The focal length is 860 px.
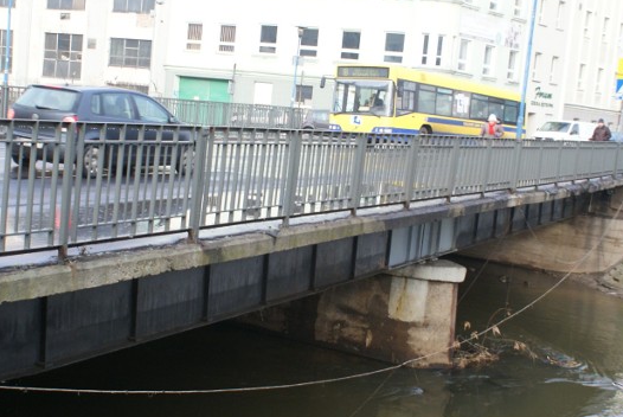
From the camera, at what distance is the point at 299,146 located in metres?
9.51

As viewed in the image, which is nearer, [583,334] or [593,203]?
[583,334]

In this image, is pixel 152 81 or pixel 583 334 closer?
pixel 583 334

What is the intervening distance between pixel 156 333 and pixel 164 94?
1636 inches

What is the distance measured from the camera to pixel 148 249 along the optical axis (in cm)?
734

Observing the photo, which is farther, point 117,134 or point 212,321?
point 117,134

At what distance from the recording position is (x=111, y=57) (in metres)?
49.5

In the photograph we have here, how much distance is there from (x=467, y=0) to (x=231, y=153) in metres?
39.4

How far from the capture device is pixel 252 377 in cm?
1333

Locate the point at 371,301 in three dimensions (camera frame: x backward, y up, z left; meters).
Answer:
(-14.40, -1.56, -1.00)

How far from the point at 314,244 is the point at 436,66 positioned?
34852 mm

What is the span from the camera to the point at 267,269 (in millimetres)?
9873

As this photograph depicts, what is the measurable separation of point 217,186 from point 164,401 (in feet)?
15.5

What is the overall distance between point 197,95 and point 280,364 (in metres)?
36.0

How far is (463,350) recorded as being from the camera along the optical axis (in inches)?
623

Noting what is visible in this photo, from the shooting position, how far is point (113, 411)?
37.8 ft

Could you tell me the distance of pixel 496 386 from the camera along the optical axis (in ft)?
46.4

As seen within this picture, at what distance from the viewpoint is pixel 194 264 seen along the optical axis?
25.5ft

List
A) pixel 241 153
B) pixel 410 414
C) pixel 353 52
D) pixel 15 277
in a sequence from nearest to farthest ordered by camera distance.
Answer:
pixel 15 277 < pixel 241 153 < pixel 410 414 < pixel 353 52

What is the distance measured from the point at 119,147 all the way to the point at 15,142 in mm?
1059

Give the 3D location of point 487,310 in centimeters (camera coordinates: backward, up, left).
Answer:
(-2012, -239, -411)

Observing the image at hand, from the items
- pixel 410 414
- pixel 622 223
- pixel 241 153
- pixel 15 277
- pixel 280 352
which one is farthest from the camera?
pixel 622 223

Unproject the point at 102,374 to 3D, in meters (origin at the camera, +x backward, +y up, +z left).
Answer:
(-12.83, -2.50, 3.14)
